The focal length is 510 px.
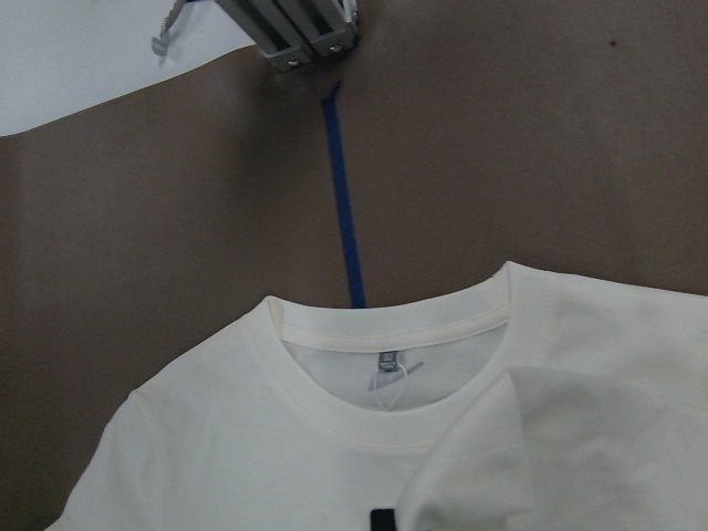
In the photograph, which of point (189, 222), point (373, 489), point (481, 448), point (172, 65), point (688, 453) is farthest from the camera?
point (172, 65)

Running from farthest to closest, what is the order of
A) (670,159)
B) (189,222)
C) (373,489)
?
(189,222)
(373,489)
(670,159)

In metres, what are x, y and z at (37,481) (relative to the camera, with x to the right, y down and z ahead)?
(-0.261, 0.179, 0.417)

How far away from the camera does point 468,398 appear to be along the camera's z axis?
1.024ft

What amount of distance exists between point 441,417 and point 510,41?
0.24 metres

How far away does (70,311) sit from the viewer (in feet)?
1.41

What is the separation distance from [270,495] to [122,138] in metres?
0.31

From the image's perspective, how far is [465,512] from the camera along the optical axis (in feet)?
0.59

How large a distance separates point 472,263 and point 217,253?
190mm

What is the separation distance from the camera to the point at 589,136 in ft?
1.02

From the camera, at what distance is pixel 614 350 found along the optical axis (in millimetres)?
290

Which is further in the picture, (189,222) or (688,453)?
(189,222)

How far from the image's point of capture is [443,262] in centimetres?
33.0

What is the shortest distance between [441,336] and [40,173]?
1.273 ft

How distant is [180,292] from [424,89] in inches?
9.24

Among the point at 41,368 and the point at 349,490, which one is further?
the point at 41,368

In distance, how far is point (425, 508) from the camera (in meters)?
0.17

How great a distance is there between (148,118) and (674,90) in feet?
1.25

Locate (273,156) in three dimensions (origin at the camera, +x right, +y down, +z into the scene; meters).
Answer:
(-0.061, -0.080, 0.382)

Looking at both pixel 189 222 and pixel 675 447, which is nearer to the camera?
pixel 675 447

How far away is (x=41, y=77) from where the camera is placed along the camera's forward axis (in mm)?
625

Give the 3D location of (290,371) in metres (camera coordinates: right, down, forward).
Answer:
(-0.045, 0.074, 0.355)

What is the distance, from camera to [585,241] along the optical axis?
0.994 ft
